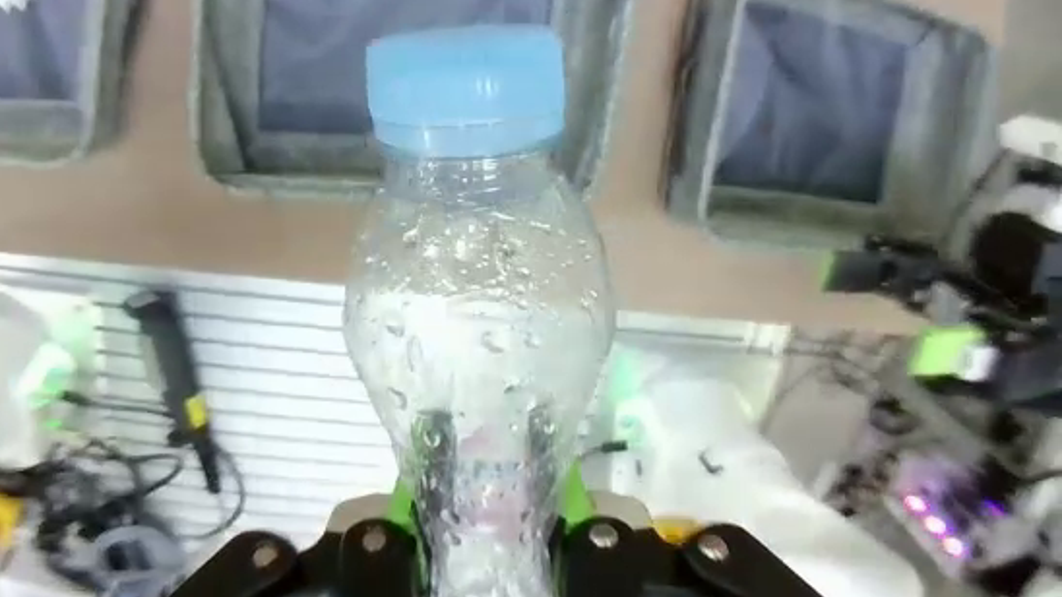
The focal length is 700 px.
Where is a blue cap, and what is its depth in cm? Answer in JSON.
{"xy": [466, 90], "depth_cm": 9.4}
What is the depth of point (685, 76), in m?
0.529
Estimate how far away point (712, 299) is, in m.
0.625
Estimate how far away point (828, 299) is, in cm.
64.2
